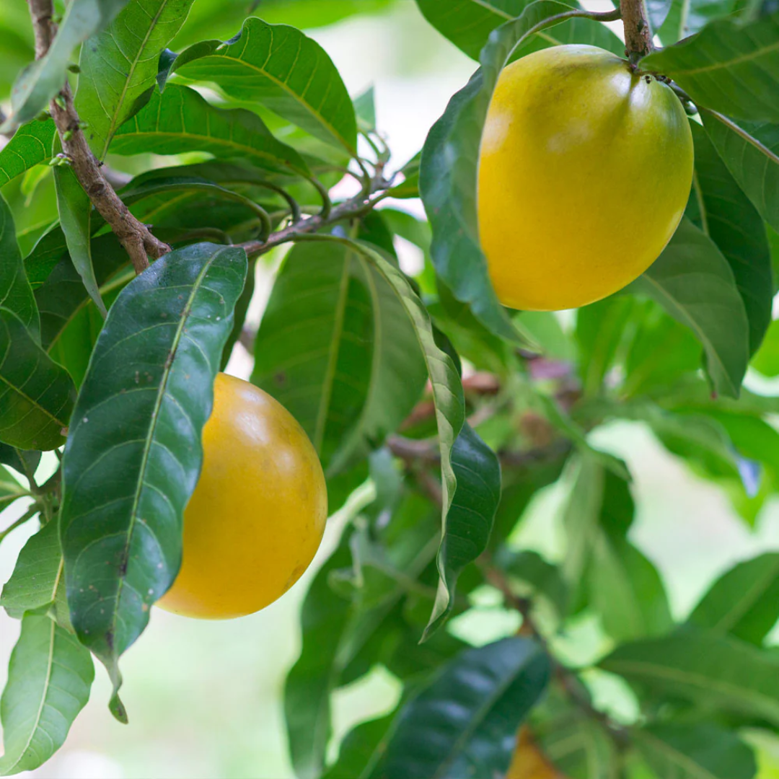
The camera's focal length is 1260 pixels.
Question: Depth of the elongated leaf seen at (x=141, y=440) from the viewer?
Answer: Approximately 38.0 centimeters

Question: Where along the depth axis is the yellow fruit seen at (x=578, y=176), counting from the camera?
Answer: Approximately 40.3 centimeters

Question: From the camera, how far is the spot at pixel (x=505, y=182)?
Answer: Approximately 40.8 centimeters

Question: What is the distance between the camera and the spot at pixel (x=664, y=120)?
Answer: Approximately 41.6 centimeters

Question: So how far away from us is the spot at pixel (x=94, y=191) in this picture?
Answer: Approximately 41.5 centimeters

